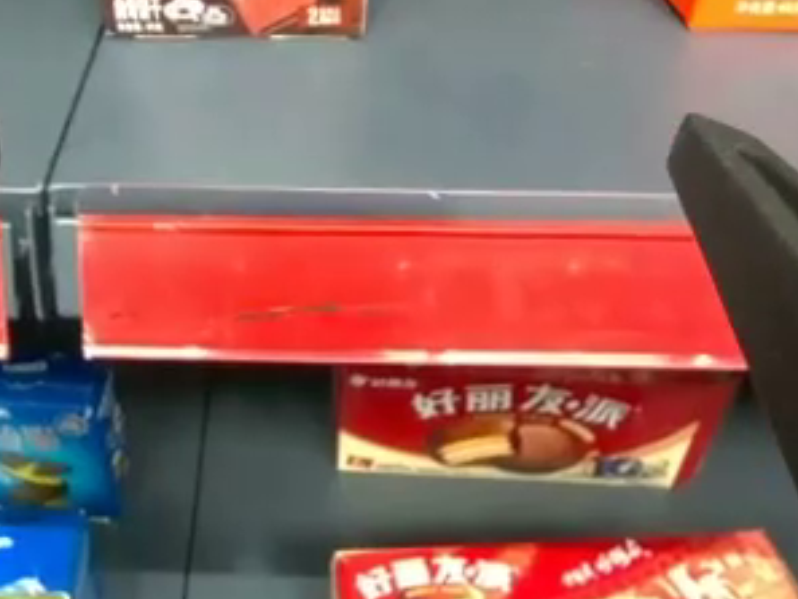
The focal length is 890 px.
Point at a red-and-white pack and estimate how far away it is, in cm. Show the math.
Location: (662, 584)
Edges: (334, 582), (793, 582)
Apparent size = 793 - 334 = 459 px
True size ≈ 23.9 cm
Distance = focal length × true size / apparent size = 890 × 23.9 / 459 = 46.3 cm
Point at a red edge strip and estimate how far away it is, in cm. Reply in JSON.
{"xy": [224, 288], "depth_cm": 24.8}
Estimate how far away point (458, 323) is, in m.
0.25
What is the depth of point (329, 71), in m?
0.29
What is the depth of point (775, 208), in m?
0.10
